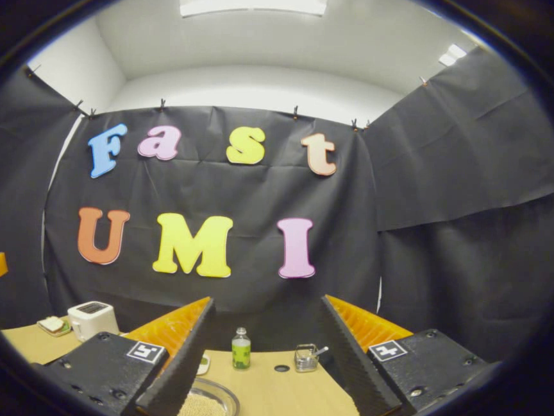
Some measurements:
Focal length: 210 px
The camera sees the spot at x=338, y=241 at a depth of 96.5 cm.
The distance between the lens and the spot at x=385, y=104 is 153.7 cm.
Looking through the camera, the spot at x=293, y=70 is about 159.1 cm away.
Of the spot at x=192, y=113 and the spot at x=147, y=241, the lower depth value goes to the spot at x=147, y=241.
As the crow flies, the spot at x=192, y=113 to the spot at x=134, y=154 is 43.5 cm.
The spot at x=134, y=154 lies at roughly 88.9 cm from the camera.
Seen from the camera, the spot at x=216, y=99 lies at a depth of 135.8 cm.
